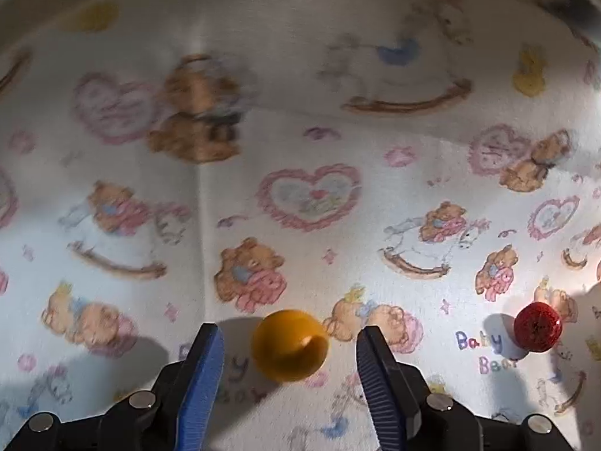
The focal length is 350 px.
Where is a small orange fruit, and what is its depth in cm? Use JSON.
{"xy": [291, 345], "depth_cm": 12.4}
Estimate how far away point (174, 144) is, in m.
0.103
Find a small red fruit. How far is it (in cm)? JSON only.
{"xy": [537, 325], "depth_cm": 14.7}
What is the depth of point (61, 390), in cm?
12.0
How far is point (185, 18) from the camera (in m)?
0.073
